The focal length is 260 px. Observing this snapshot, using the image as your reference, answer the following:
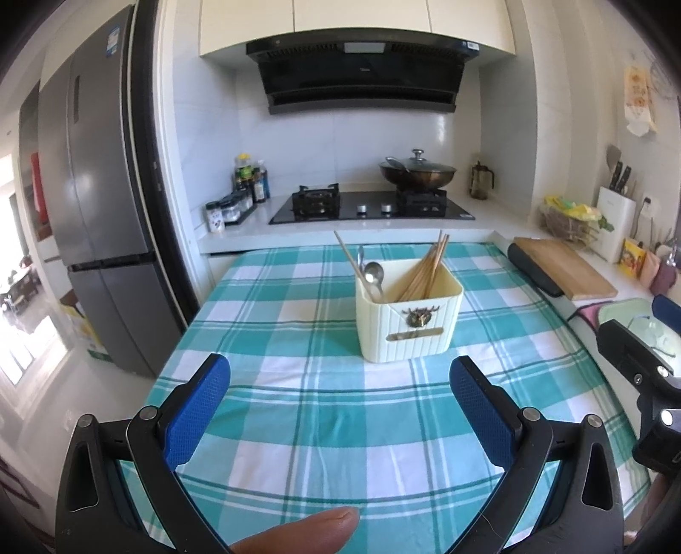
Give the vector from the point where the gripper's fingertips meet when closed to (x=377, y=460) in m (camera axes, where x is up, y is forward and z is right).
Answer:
(-0.193, 0.147, 0.050)

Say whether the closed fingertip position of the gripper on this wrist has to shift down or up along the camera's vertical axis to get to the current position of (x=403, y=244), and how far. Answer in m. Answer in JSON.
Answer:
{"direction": "up", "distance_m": 0.152}

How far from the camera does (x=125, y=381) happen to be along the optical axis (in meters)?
1.20

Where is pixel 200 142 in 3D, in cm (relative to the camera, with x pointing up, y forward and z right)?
(51.6, 77.8, -51.0)

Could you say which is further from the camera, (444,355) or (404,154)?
(404,154)

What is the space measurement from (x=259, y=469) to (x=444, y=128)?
1.46 metres

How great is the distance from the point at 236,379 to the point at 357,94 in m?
1.17

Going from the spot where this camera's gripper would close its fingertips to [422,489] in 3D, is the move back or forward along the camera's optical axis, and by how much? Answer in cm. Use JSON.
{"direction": "forward", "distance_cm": 10.3}

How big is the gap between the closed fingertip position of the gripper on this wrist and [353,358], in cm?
32.4

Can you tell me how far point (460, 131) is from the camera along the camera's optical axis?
1087mm

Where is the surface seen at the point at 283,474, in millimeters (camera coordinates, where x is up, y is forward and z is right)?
(-244, 262, -69)

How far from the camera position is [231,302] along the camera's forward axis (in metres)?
0.60

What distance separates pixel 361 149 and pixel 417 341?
1075mm

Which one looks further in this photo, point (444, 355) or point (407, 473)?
point (444, 355)

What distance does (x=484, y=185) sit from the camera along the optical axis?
1.10 meters

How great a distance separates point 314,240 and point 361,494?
2.292 feet

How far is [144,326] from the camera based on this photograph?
97.2cm

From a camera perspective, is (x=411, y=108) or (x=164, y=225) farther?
(x=411, y=108)

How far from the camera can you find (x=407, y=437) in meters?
0.30

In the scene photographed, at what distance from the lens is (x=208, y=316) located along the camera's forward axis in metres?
0.55

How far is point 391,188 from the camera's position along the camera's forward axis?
126.5 centimetres

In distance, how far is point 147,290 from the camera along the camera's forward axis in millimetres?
864

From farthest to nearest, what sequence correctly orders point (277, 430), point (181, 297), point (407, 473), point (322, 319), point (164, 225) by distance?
point (181, 297) > point (164, 225) > point (322, 319) > point (277, 430) > point (407, 473)

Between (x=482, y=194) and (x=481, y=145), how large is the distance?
280 millimetres

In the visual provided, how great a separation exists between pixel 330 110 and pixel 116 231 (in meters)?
1.09

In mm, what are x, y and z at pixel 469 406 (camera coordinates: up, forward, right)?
(-49, 86, 52)

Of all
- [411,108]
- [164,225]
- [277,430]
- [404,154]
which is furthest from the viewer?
[404,154]
